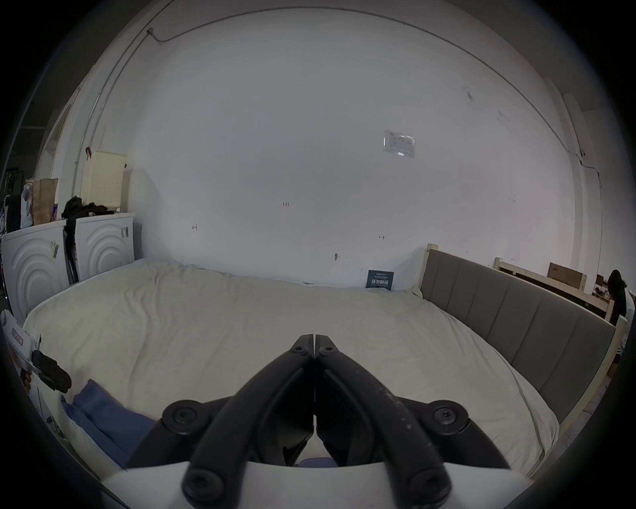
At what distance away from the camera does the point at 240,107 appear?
0.948m

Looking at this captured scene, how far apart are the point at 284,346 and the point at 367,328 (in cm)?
32.3

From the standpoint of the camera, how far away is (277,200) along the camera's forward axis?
3.545ft

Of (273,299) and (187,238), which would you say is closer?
(273,299)

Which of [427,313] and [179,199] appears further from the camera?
[179,199]

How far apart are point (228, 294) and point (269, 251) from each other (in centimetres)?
41.7

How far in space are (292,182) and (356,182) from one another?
1.256 feet

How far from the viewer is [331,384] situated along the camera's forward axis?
69 millimetres

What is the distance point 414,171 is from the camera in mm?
1044

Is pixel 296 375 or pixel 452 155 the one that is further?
pixel 452 155

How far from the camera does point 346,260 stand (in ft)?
3.767

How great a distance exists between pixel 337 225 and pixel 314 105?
80.8 centimetres

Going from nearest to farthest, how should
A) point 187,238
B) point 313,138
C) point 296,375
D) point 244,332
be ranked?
point 296,375
point 244,332
point 313,138
point 187,238

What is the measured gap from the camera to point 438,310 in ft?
2.590

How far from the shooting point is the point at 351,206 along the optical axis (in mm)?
1089

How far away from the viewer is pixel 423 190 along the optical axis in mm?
1067

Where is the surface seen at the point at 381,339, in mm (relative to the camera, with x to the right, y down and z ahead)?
(219, 294, 589)

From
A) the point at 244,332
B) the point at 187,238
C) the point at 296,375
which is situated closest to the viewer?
the point at 296,375

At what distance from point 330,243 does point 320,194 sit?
0.302 meters

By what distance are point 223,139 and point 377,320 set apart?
54.71 inches

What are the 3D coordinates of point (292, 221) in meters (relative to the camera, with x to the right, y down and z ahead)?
(-0.152, -0.198, 1.103)

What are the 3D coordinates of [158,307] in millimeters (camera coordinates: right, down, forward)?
(-619, 201, 538)

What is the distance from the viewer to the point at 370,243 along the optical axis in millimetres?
1130
